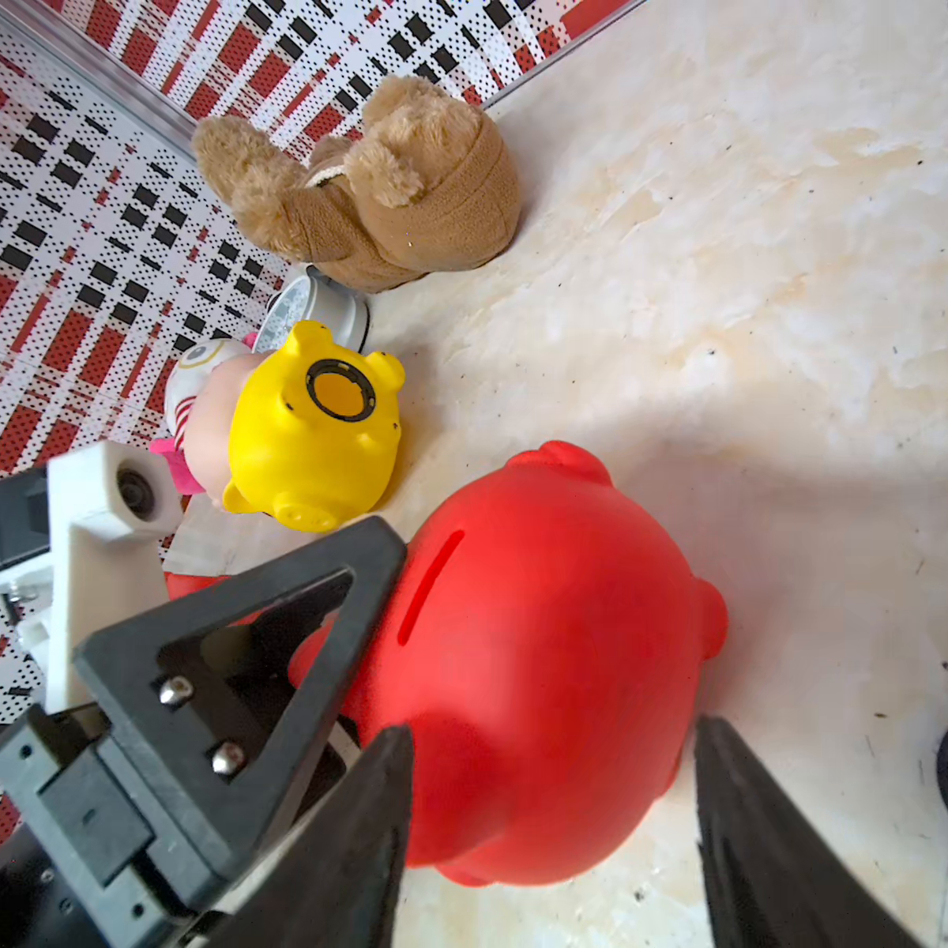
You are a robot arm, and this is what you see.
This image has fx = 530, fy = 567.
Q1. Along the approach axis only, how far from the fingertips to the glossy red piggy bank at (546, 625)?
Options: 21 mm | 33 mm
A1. 33 mm

